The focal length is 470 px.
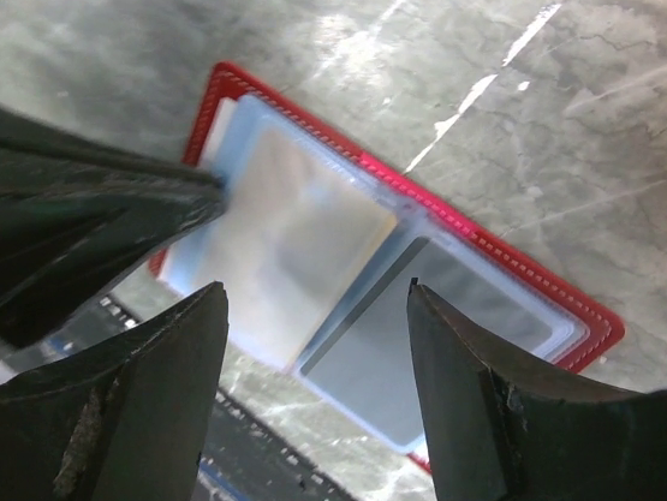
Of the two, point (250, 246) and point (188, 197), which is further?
point (250, 246)

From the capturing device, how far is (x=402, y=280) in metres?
0.17

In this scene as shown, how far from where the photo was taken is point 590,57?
12.1cm

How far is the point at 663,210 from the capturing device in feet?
0.43

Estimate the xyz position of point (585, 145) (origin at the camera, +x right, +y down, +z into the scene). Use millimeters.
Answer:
(71, -29, 131)

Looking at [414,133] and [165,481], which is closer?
[165,481]

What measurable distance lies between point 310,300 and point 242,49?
92 mm

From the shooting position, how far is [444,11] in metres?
0.13

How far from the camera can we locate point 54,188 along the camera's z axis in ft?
0.40

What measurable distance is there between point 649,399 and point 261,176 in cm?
14.4

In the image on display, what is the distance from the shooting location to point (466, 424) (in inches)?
3.27

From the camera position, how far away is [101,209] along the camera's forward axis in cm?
13.8

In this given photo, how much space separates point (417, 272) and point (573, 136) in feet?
0.21

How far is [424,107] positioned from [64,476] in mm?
124

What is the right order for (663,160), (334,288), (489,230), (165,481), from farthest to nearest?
(334,288) > (489,230) > (663,160) > (165,481)

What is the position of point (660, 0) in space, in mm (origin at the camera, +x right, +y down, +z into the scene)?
(78, -60, 110)

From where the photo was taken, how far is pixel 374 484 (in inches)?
9.19

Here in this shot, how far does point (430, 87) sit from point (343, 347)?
0.10 m

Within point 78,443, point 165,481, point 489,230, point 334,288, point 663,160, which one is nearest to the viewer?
point 78,443

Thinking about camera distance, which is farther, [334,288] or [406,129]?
[334,288]

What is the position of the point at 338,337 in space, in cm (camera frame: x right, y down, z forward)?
(0.2, 3.4, 18.8)

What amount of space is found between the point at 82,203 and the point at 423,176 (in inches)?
4.02

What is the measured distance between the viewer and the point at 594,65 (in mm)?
121
